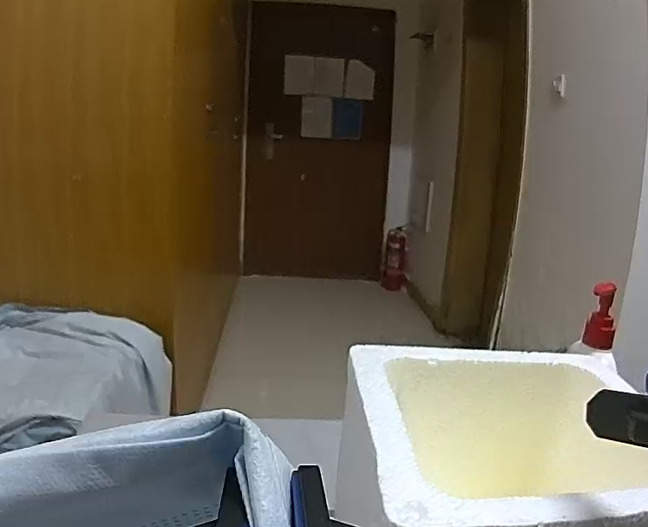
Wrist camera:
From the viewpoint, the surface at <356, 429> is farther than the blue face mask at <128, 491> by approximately 0.16 meters.
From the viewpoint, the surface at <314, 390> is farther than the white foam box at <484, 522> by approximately 2.09 meters.
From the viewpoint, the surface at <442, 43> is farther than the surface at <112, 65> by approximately 1.87 meters.
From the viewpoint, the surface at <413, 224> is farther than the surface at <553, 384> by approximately 3.46 meters.
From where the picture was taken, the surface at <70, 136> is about 1.27 meters away.
